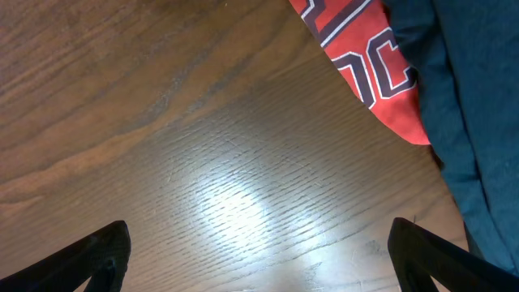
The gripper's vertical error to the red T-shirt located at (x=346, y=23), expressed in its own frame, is 7.3 cm up.
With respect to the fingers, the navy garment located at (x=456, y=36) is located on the right.
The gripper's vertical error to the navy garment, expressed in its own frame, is 6.6 cm up.
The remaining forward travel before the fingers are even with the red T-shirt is 12.5 cm.
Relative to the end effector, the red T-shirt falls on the right.
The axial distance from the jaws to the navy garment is 9.8 cm.
